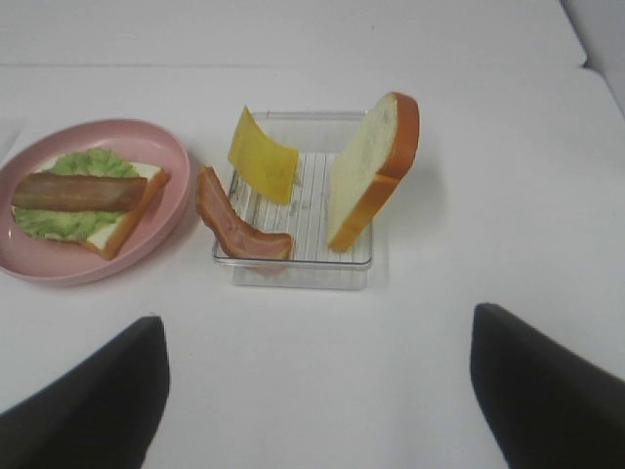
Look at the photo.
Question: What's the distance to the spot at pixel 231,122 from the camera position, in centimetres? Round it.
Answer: Its depth is about 57 cm.

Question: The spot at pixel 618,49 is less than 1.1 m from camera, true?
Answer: Yes

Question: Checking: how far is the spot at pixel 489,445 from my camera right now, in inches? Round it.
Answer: Estimated at 14 in.

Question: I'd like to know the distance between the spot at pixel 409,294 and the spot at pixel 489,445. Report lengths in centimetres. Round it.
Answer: ~13 cm

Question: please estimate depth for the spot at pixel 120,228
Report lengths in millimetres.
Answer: Close to 460 mm.

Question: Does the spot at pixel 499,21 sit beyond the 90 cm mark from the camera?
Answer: No

